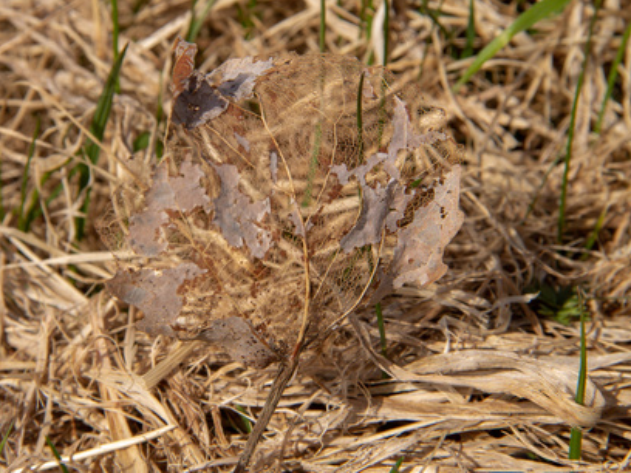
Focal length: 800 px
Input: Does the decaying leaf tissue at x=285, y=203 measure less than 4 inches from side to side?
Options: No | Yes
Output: Yes
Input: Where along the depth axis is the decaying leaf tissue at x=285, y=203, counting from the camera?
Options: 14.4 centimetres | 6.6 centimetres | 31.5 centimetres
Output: 14.4 centimetres
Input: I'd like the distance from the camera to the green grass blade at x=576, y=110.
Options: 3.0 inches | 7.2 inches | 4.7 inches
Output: 7.2 inches
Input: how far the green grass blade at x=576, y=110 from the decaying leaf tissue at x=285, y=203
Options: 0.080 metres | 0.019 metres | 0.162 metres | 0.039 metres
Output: 0.080 metres
